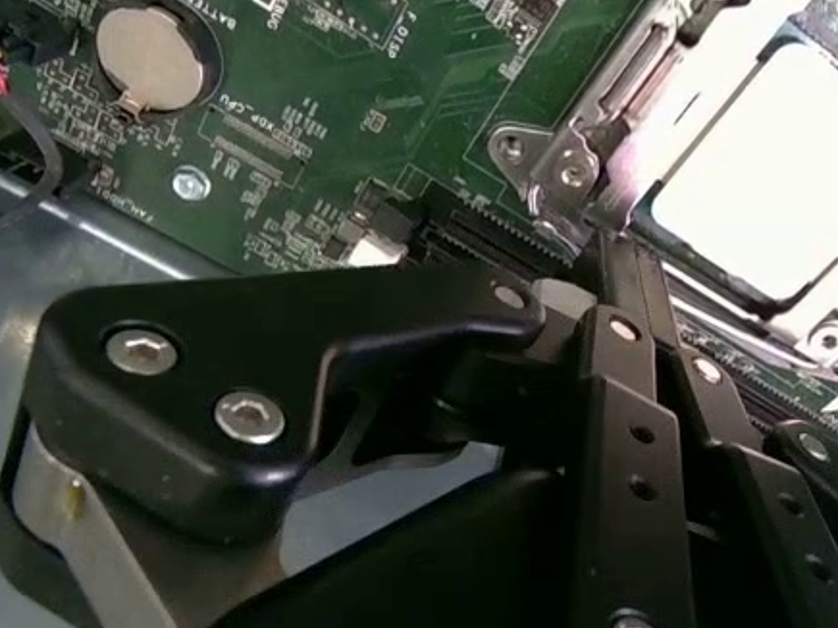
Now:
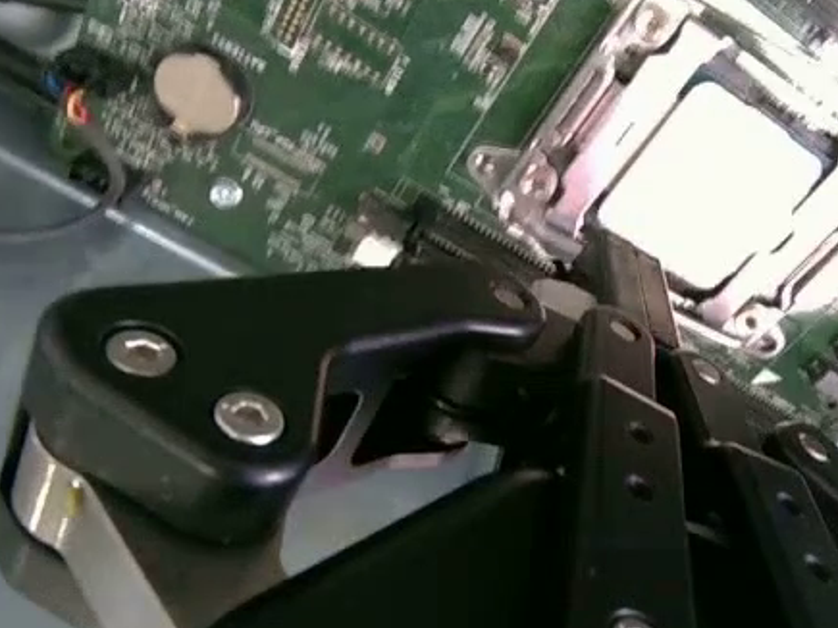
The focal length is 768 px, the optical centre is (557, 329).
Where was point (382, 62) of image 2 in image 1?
[382, 20]
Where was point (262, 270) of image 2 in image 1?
[241, 274]
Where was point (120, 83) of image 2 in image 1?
[54, 47]
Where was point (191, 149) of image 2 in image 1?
[147, 130]
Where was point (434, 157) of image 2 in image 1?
[447, 139]
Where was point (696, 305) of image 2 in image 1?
[764, 321]
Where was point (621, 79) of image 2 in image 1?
[684, 40]
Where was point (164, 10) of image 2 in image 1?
out of view
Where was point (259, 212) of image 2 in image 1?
[232, 208]
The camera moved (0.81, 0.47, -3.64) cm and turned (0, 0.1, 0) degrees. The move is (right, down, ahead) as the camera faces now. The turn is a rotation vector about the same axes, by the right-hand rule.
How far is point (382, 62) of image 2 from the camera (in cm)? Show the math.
In image 1: (382, 20)
Lens distortion: small
With the camera's turn undone = (382, 20) rotated by (0, -0.1, 0) degrees = (381, 20)
Parallax in y = 20 - 62 = -42 px
Pixels from centre = 20 - 329 = -309 px
Depth = (focal length * move down - pixels from centre * move ahead) / parallax = (768 * 0.47 - (-309) * (-3.64)) / (-42) = (360.96 - 1124.76) / (-42) = -763.8 / (-42) = 18.2 cm
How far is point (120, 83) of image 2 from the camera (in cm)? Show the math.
In image 1: (54, 47)
Lens distortion: small
With the camera's turn undone = (54, 47) rotated by (0, -0.1, 0) degrees = (52, 47)
Parallax in x = 52 - 120 = -68 px
Pixels from centre = 52 - 557 = -505 px
Depth = (focal length * move right - pixels from centre * move ahead) / parallax = (768 * 0.81 - (-505) * (-3.64)) / (-68) = (622.08 - 1838.2) / (-68) = -1216.12 / (-68) = 17.9 cm
